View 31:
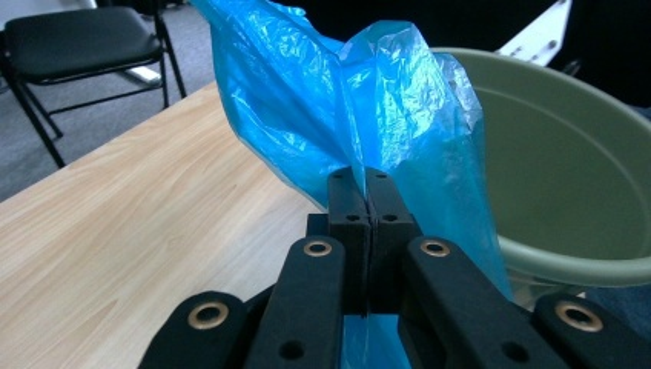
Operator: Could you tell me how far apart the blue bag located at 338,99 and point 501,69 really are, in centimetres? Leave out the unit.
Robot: 22.8
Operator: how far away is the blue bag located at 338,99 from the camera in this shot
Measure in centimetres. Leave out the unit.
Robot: 13.1
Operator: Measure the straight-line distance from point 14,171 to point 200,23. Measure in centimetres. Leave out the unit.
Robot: 142.2
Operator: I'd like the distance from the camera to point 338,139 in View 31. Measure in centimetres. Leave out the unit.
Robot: 12.5
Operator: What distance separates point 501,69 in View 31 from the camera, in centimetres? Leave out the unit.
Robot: 29.1
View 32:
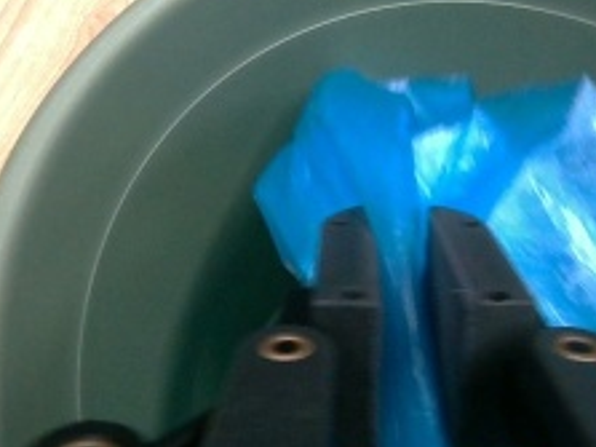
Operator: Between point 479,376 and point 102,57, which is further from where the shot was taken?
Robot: point 102,57
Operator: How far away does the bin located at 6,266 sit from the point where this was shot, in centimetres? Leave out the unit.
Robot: 11.1
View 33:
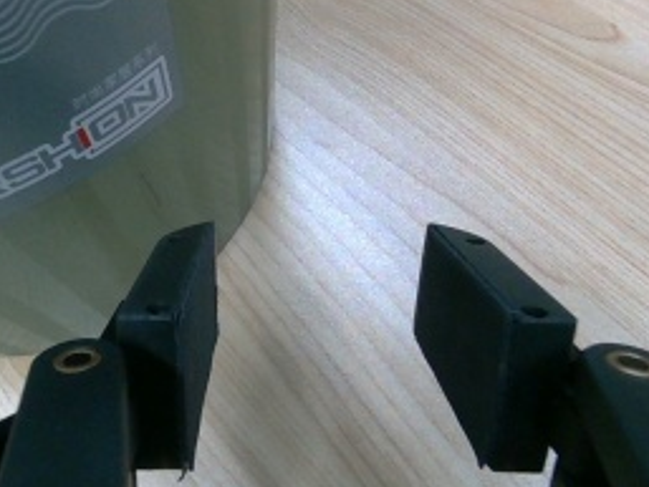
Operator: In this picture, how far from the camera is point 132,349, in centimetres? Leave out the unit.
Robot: 7.0
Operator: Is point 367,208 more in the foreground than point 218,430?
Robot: no
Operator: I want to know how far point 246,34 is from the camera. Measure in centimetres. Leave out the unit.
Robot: 11.2
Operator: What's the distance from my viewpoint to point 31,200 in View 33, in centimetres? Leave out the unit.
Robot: 9.0
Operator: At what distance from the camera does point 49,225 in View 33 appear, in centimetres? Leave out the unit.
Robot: 9.9
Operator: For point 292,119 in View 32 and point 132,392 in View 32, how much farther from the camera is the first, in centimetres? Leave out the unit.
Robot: 3.1
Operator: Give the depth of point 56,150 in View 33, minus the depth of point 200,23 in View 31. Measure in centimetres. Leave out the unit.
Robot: -206.2
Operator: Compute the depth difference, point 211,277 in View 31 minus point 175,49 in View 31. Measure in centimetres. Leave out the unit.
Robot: -155.5
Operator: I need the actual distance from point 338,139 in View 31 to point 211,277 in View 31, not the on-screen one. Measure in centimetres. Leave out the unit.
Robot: 26.2
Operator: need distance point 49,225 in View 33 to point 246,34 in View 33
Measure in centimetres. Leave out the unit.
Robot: 5.5
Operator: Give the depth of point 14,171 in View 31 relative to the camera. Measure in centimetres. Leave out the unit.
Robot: 117.2
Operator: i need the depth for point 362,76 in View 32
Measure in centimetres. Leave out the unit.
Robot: 17.5
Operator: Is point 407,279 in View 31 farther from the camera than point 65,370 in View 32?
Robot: no
